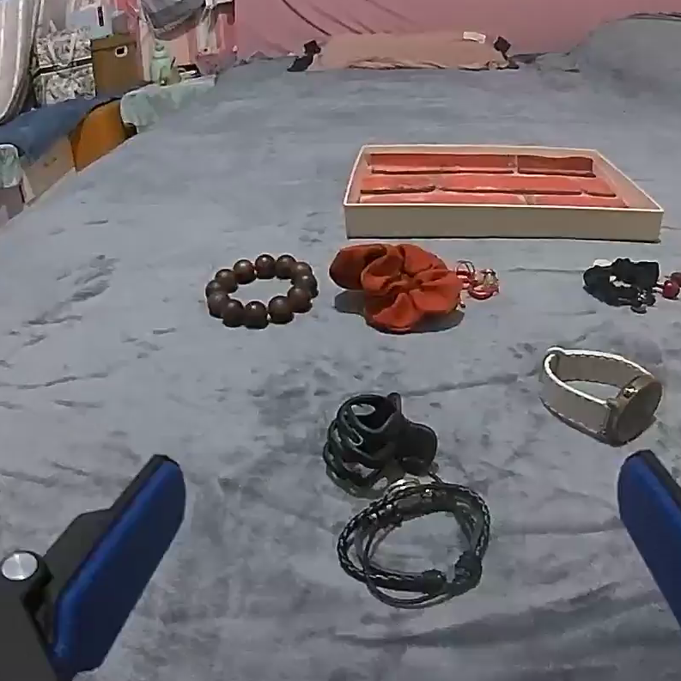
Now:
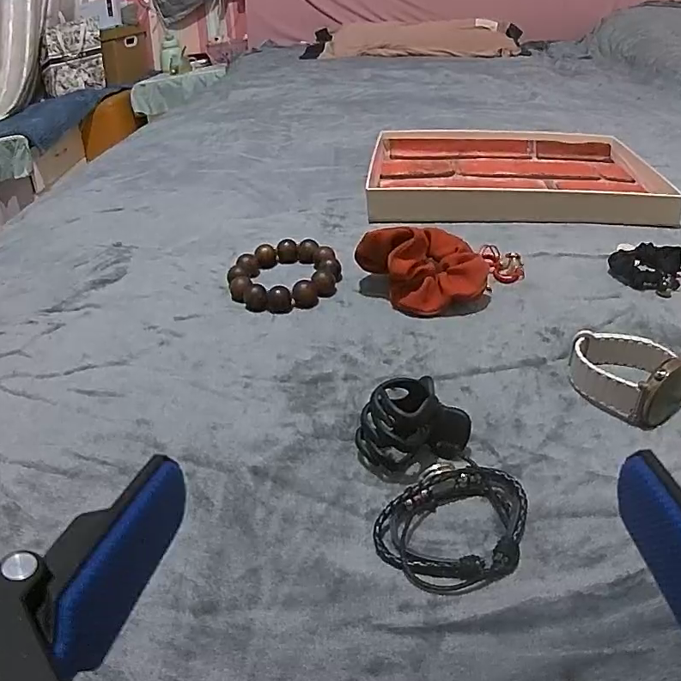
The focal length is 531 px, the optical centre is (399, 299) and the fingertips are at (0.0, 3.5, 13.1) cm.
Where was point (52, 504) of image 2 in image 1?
[30, 512]
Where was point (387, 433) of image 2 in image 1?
[353, 448]
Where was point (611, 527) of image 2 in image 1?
[577, 544]
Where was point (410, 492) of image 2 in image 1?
[375, 507]
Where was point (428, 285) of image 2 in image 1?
[402, 301]
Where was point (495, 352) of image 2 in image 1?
[467, 368]
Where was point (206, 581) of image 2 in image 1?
[176, 589]
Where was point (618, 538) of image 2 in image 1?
[584, 554]
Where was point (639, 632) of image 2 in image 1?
[602, 648]
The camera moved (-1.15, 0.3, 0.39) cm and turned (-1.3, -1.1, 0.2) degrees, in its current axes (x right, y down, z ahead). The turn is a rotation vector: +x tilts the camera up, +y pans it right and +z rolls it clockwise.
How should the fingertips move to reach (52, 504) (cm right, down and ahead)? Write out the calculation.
In image 1: (30, 512)
Lens distortion: too large to triangulate
Depth ≈ 22.5 cm
Right of the camera ≈ -18.7 cm
Down from the camera ≈ 11.0 cm
From the fingertips = (right, down, depth) − fingertips = (-18.7, 11.0, 22.5) − (0.0, 3.5, 13.1) = (-18.7, 7.5, 9.4) cm
Between the fingers? no
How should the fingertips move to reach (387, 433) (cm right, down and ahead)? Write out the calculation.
In image 1: (353, 448)
Lens distortion: small
Corrected for the turn = (353, 448) rotated by (1.3, 1.1, -0.2) degrees = (364, 435)
Shift in x = 364 − 387 = -23 px
Pixels from centre = 364 − 399 = -35 px
Depth = (focal length × move right − pixels from centre × move ahead) / shift = (531 × (-1.15) − (-35) × 0.39) / (-23) = (-610.65 − (-13.65)) / (-23) = -597 / (-23) = 26.0 cm
Right of the camera = (x − centre x) × depth / focal length = (387 − 399) × 26.0 / 531 = -0.6 cm
Down from the camera = (y − centre y) × depth / focal length = (433 − 299) × 26.0 / 531 = 6.6 cm
From the fingertips = (right, down, depth) − fingertips = (-0.6, 6.6, 26.0) − (0.0, 3.5, 13.1) = (-0.6, 3.1, 12.9) cm
Between the fingers? no
